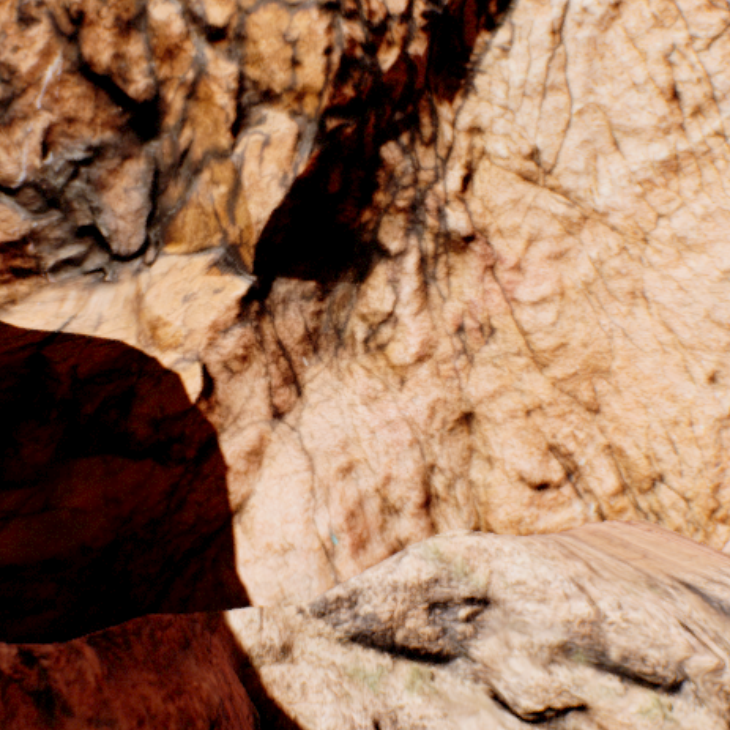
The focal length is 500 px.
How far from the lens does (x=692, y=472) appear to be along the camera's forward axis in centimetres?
1232

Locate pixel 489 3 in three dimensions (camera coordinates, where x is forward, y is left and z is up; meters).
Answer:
(13.64, -3.17, 9.46)

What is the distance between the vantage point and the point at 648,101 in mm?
14670

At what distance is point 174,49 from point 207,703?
12395mm

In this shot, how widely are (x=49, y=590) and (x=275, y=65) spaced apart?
10765mm

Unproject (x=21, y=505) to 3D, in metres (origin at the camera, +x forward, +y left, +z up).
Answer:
(7.54, 5.53, -2.26)

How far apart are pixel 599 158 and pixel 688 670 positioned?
479 inches

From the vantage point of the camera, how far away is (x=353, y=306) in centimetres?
1278

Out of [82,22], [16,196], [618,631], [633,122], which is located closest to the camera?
[618,631]

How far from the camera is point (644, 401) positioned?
12668mm

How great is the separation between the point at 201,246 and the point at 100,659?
9.06 metres

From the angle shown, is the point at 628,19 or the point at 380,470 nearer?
the point at 380,470

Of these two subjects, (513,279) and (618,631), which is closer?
(618,631)

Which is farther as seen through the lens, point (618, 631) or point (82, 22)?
point (82, 22)

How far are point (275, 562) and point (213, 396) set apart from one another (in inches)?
125

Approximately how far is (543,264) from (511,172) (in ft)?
8.57

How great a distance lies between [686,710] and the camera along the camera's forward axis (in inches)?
267

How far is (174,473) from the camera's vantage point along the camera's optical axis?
8.24 metres

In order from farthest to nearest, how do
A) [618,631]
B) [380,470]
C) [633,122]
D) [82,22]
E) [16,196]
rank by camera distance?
[633,122] → [16,196] → [82,22] → [380,470] → [618,631]

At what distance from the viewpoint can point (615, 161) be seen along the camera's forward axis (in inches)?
567

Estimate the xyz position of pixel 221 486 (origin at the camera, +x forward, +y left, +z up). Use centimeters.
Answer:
(851, 252, -210)

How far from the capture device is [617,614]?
7189mm

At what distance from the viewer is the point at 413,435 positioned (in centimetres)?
1081
